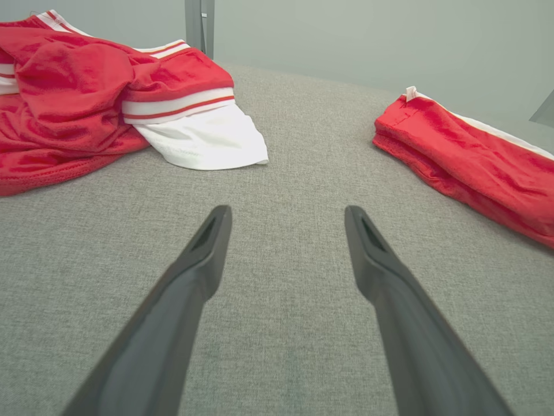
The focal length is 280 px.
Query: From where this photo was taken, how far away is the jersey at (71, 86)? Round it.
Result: It's 0.21 m away.
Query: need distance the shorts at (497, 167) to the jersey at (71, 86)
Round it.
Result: 0.35 m or so.
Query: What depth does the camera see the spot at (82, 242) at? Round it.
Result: 0.17 m or so.
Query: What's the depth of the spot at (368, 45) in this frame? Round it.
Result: It's about 0.65 m away.
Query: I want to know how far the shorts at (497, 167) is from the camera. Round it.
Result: It's roughly 0.23 m from the lens.
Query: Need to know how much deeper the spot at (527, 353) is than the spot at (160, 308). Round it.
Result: Close to 0.12 m.
